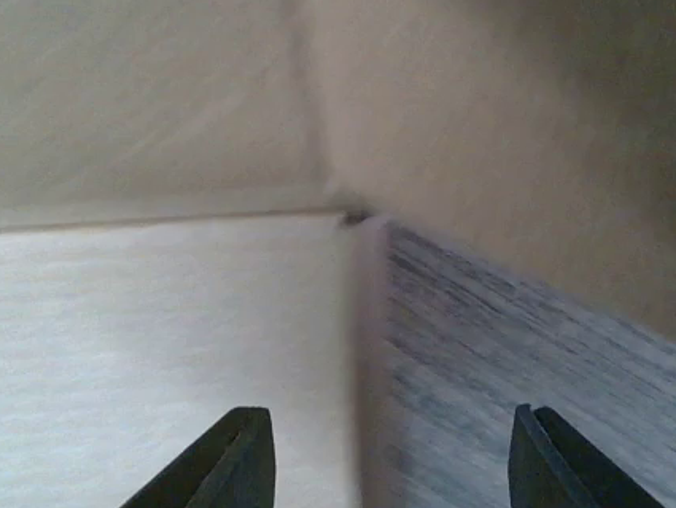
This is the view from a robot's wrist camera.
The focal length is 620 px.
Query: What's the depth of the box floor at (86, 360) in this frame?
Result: around 13.4 centimetres
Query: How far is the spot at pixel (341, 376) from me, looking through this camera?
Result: around 13.3 centimetres
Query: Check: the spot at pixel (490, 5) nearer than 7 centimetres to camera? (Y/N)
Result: N
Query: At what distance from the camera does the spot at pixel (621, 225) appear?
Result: around 12.7 centimetres
